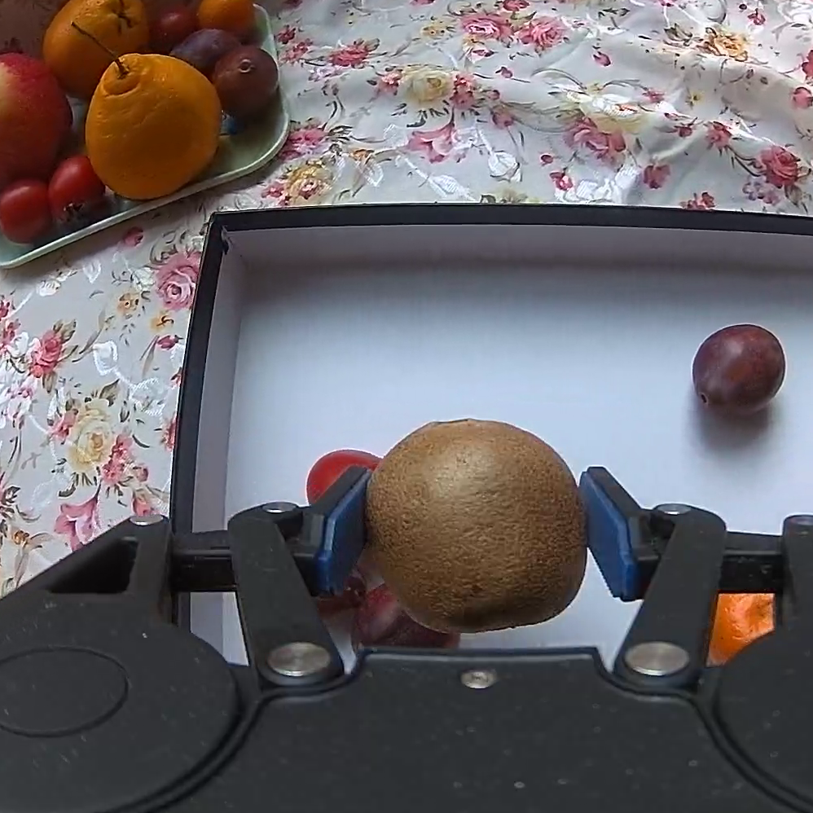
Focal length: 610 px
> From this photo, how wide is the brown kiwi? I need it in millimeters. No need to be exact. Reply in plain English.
The real-world width of the brown kiwi is close to 48 millimeters.
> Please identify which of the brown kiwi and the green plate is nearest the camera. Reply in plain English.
Between the brown kiwi and the green plate, the one that comes first in depth is the brown kiwi.
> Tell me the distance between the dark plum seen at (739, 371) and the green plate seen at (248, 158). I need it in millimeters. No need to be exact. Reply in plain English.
The 3D distance between the dark plum and the green plate comes to 237 millimeters.
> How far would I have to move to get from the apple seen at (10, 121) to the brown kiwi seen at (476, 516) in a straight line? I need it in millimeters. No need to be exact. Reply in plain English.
In the real scene, the apple and the brown kiwi are separated by 288 millimeters, point to point.
